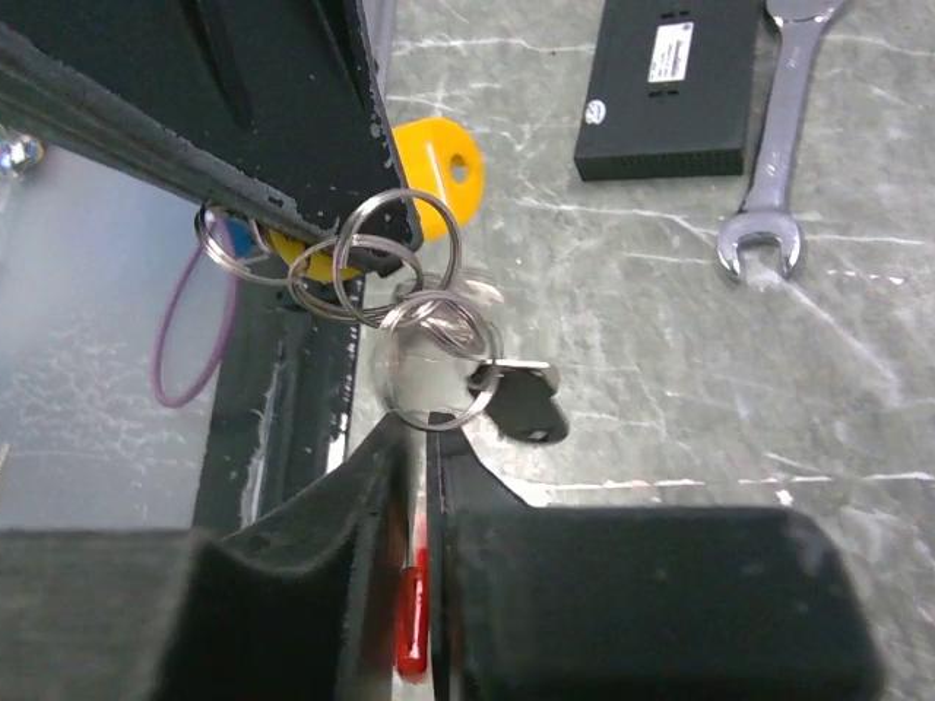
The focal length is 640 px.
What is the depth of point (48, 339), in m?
0.597
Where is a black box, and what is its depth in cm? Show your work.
Position in the image: (663, 127)
Opposite edges: (588, 90), (751, 90)
Size in pixels = 751 - 588 = 163 px
Real size ≈ 9.9 cm
Distance from the camera = focal length * real size / size in pixels = 640 * 9.9 / 163 = 38.9 cm
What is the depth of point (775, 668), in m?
0.029
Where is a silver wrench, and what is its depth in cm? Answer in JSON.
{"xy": [763, 225], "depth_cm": 35.6}
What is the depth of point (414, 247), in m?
0.114
